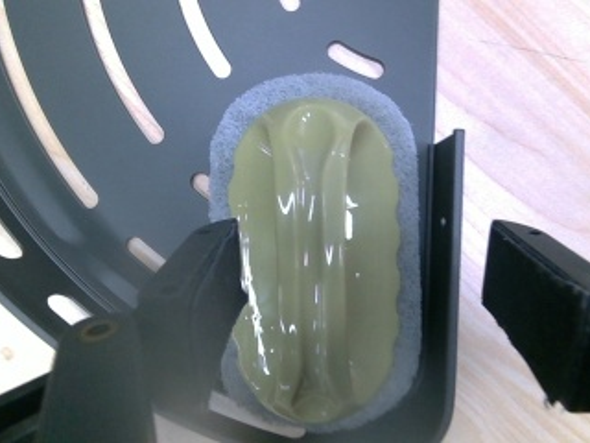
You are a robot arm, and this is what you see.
Question: Could you estimate how far the spot at (104, 261) is from the camera (cm)? Reply in plain English.
Answer: That's 18.3 cm.

Question: Depth reading at the spot at (139, 96) (cm)? Reply in plain English.
Answer: That's 17.9 cm.

Question: Checking: how far is the spot at (124, 174) from the spot at (458, 78) (cm)? Reply in plain English.
Answer: It's about 15.1 cm.

Question: Could you estimate how far the spot at (458, 78) is from the camera (cm)? Reply in plain English.
Answer: Its depth is about 16.7 cm.

Question: Tell me the distance from the viewpoint to the spot at (117, 133). Use cm. Reply in plain English.
Answer: I'd estimate 18.1 cm.

Question: depth from camera for the spot at (142, 283)
Use cm. Reply in plain English.
Answer: 18.2 cm, roughly.

